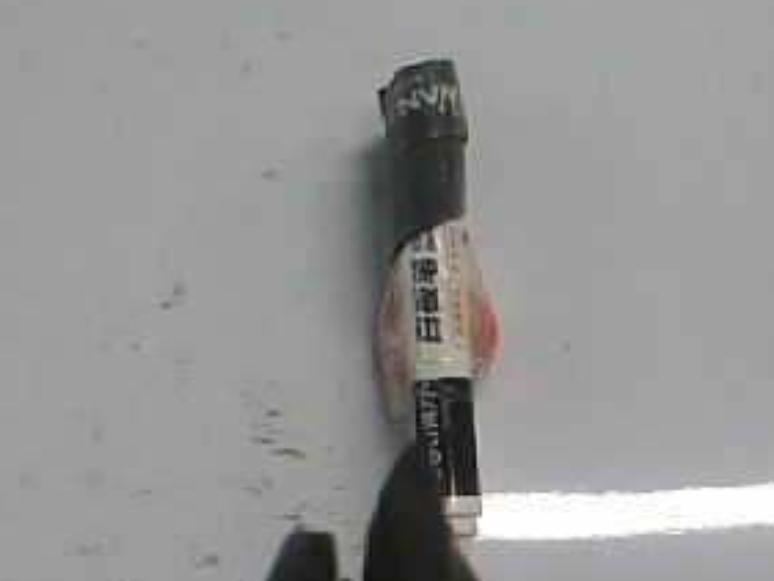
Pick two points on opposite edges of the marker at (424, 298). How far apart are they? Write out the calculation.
True size ≈ 2.5 cm
Endpoints: (384, 298), (486, 298)
Size in pixels = 486 - 384 = 102 px
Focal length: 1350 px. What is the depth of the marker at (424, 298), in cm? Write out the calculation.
Depth = focal length * true size / size in pixels = 1350 * 2.5 / 102 = 33.1 cm
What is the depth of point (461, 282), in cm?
32.4
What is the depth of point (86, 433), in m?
0.34
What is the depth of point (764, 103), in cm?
35.7
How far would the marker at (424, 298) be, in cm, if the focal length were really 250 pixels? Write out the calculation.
Depth = focal length * true size / size in pixels = 250 * 2.5 / 102 = 6.1 cm
